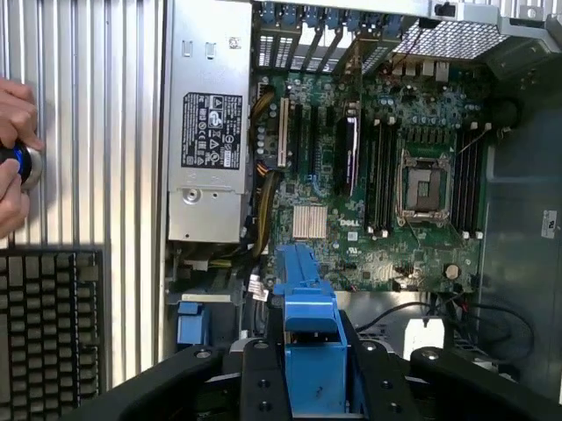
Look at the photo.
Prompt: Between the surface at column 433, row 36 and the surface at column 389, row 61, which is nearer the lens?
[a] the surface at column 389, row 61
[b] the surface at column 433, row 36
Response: b

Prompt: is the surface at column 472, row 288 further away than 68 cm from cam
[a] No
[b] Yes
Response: a

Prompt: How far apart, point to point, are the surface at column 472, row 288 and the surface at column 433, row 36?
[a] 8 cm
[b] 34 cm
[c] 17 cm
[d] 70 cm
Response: b

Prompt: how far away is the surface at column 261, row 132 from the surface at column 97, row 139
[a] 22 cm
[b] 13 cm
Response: a

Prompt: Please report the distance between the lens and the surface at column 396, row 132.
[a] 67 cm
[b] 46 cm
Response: b

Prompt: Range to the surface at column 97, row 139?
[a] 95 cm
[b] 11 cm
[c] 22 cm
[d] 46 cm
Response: d

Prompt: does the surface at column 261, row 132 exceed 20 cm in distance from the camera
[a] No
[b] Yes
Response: b

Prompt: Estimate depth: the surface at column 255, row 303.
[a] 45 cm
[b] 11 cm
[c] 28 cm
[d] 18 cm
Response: a

